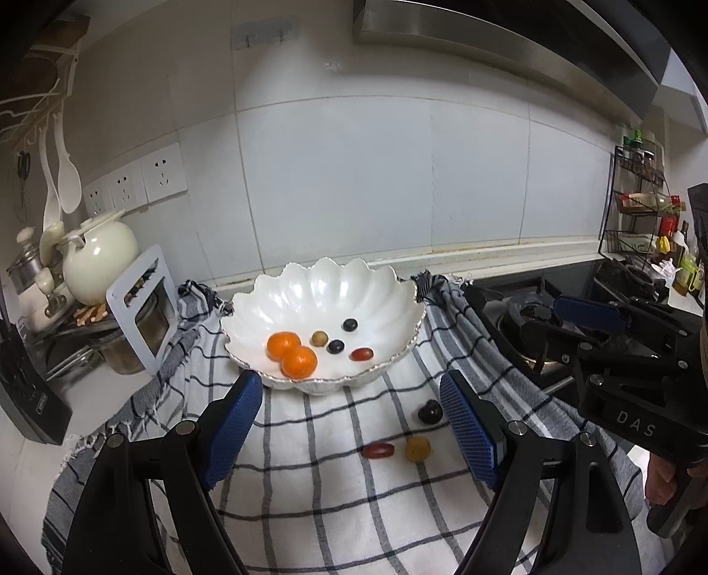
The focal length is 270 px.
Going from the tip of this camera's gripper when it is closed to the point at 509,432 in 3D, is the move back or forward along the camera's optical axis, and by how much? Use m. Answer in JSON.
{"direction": "back", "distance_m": 0.062}

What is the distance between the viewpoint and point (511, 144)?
42.9cm

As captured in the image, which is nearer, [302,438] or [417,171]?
[302,438]

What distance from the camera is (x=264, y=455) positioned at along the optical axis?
0.823 ft

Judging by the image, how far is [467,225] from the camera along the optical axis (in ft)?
1.703

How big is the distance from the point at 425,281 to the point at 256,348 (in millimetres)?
297

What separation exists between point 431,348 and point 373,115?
38.4cm

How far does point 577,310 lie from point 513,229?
0.498 metres

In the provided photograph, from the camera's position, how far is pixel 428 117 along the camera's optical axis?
387 millimetres

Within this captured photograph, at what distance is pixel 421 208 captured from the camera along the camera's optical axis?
484 millimetres

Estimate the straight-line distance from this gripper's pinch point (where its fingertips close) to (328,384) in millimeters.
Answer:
138

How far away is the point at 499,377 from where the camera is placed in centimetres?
28.6

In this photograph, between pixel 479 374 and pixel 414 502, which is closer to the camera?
pixel 414 502

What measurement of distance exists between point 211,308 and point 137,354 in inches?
7.10

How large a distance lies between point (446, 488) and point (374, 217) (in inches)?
17.14

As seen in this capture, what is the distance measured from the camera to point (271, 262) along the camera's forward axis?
49.1cm

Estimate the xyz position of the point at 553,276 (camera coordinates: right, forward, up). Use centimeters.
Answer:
(48.0, 51.1, 5.7)

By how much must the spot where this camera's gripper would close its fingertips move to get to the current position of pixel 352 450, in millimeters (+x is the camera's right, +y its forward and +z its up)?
(3, 125, -124)

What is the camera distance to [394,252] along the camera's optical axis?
1.725ft

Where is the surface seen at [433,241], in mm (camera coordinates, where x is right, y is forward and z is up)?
(168, 528, 119)

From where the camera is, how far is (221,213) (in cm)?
42.0

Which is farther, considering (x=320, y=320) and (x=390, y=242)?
(x=390, y=242)

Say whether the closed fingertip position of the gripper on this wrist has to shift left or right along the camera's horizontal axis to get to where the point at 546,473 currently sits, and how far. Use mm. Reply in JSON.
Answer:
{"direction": "right", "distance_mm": 60}

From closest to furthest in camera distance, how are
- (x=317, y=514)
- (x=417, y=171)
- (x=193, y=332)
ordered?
(x=317, y=514) < (x=193, y=332) < (x=417, y=171)

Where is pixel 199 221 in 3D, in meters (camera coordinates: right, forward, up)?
(-0.270, 0.417, 0.140)

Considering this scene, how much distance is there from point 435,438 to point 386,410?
0.067 metres

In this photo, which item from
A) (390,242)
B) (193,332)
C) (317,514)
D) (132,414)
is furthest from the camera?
(390,242)
